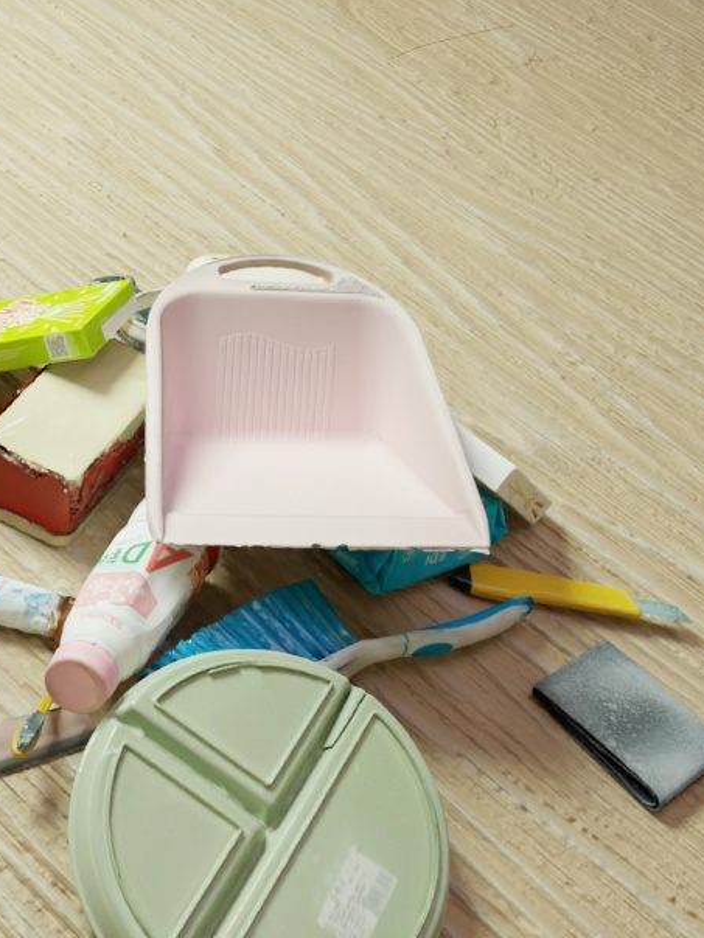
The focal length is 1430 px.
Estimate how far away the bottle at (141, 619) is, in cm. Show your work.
Opposite edges: (168, 543), (60, 708)
Actual size across the line of sight ≈ 12.5 cm
Size in the image = √((168 - 60)² + (708 - 543)²) = 197 px
Depth = focal length · actual size / size in the image = 1430 · 12.5 / 197 = 90.7 cm
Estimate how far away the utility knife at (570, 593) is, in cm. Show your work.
Opposite edges: (450, 574), (688, 619)
Actual size across the line of sight ≈ 18.4 cm
Size in the image = √((688 - 450)² + (619 - 574)²) = 242 px
Depth = focal length · actual size / size in the image = 1430 · 18.4 / 242 = 108.7 cm
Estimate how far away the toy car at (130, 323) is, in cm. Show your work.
Opposite edges: (126, 275), (127, 345)
Actual size across the line of sight ≈ 5.9 cm
Size in the image = √((127 - 126)² + (345 - 275)²) = 70 px
Depth = focal length · actual size / size in the image = 1430 · 5.9 / 70 = 120.5 cm
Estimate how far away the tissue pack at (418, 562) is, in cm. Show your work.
Opposite edges: (348, 572), (504, 506)
Actual size across the line of sight ≈ 12.7 cm
Size in the image = √((504 - 348)² + (572 - 506)²) = 169 px
Depth = focal length · actual size / size in the image = 1430 · 12.7 / 169 = 107.5 cm
